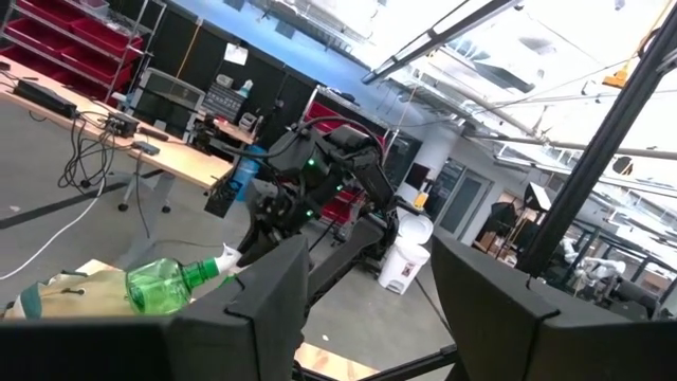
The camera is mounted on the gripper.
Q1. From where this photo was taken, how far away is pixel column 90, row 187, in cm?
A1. 273.3

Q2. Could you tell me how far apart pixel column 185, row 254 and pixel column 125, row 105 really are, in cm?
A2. 125.4

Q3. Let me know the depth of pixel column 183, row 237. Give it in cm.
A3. 282.7

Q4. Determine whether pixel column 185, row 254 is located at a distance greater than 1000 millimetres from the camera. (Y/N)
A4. Y

